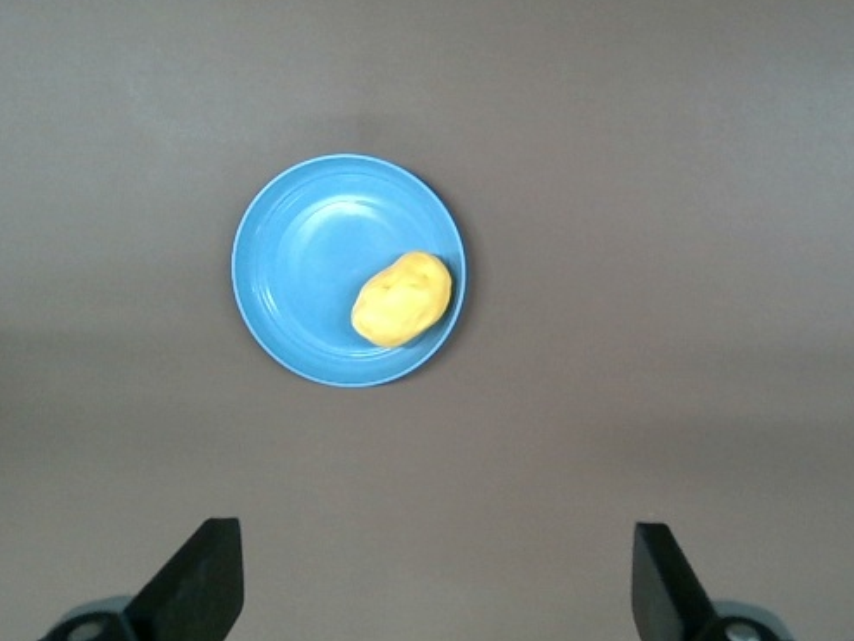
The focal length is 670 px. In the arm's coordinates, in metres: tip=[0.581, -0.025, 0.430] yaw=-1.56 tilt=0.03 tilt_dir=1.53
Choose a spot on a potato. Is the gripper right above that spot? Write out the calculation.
Potato: pixel (401, 298)
Where the gripper would land: (484, 306)
Gap right in the picture: about -0.066 m
Gap up in the picture: about 0.014 m
Picture right, in the arm's axes = (cos(yaw), sin(yaw)) = (cos(-1.56), sin(-1.56)) = (0.011, -1.000)
Picture up, in the arm's axes = (-sin(yaw), cos(yaw)) = (1.000, 0.011)
Move = gap right * picture right + gap up * picture up = -0.066 * (0.011, -1.000) + 0.014 * (1.000, 0.011) = (0.013, 0.066) m
New position = tip + move = (0.581, -0.025) + (0.013, 0.066) = (0.594, 0.041) m
Distance to move = sqrt(0.013^2 + 0.066^2) = 0.067 m
Lined up (within 0.02 m)? 0.067 >= 0.02, so no
